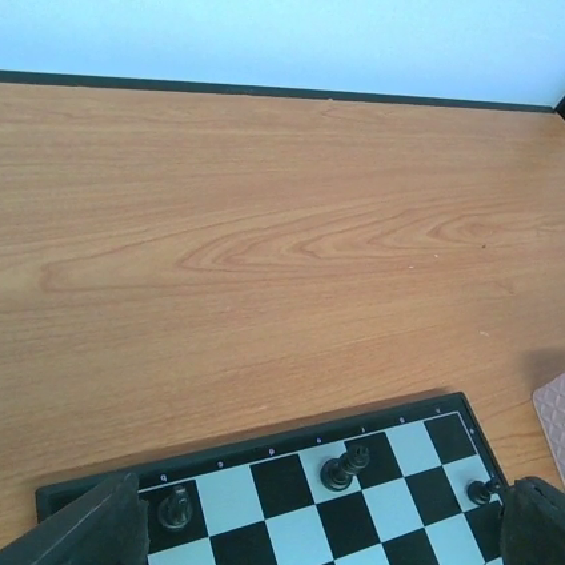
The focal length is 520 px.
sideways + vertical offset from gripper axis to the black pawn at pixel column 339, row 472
right: 0.9 cm and down: 13.4 cm
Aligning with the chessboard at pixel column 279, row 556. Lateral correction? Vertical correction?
left: 2.4 cm and down: 16.0 cm
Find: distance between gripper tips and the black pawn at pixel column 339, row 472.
about 21.3 cm
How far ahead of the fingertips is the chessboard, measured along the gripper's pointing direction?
about 12.8 cm
